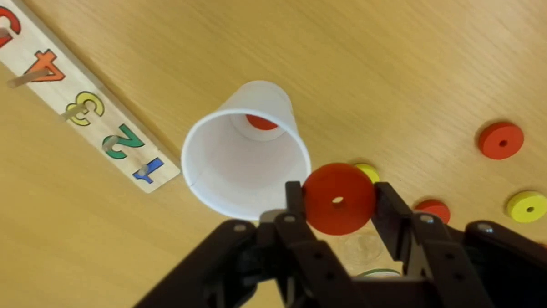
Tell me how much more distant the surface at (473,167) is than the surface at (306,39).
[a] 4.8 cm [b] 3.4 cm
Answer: a
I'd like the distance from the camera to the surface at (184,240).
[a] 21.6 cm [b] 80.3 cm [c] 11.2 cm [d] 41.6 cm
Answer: d
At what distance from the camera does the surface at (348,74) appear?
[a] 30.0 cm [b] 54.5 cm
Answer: a
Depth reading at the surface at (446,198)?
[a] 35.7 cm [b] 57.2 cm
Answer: a
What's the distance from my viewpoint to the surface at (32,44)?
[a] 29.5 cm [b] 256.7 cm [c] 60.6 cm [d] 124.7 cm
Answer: a
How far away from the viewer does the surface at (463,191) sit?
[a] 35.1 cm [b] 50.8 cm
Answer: a
